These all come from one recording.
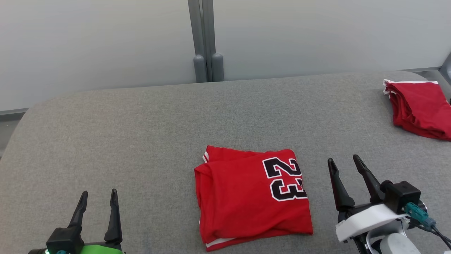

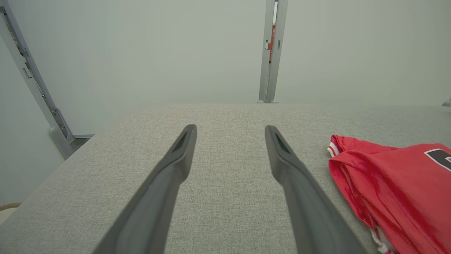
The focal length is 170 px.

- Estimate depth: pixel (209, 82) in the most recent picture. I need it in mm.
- Approximately 765 mm
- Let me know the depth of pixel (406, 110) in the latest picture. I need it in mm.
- Approximately 439 mm
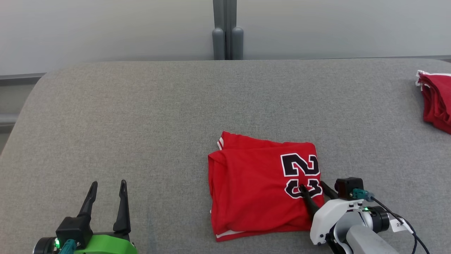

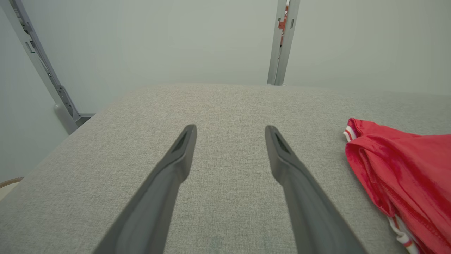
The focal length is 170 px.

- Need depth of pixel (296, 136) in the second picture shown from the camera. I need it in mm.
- Approximately 324 mm
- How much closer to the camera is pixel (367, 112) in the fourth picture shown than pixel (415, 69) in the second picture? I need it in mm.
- 418 mm
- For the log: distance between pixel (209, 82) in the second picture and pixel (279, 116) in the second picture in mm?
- Approximately 449 mm
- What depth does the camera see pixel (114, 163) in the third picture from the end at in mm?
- Approximately 281 mm
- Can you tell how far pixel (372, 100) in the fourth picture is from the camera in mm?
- Approximately 376 mm
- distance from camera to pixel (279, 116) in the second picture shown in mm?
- Approximately 397 mm
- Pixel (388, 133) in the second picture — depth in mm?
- Approximately 331 mm
